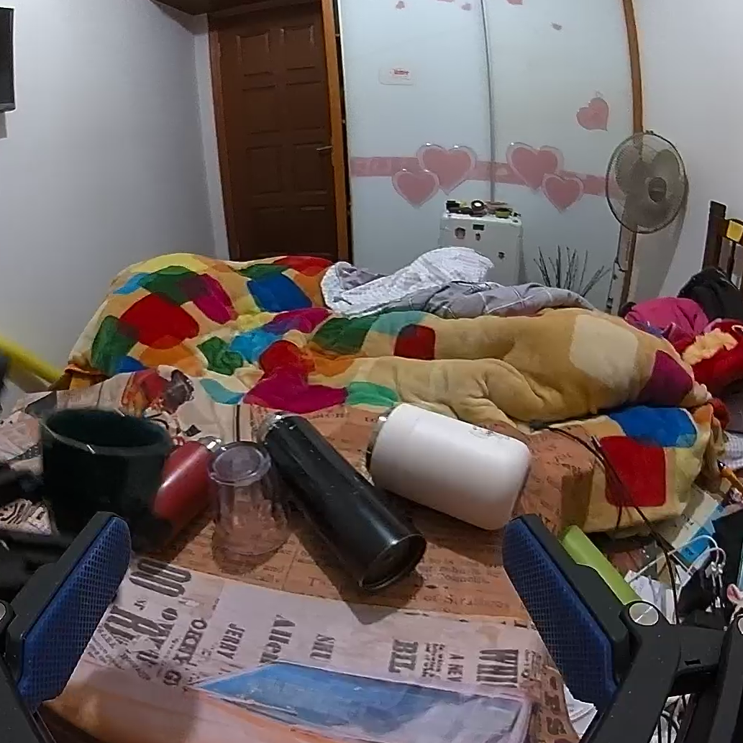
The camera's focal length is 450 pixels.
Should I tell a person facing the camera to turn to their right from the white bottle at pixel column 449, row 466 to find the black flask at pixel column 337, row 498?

yes

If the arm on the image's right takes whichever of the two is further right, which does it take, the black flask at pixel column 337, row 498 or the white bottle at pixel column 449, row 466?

the white bottle

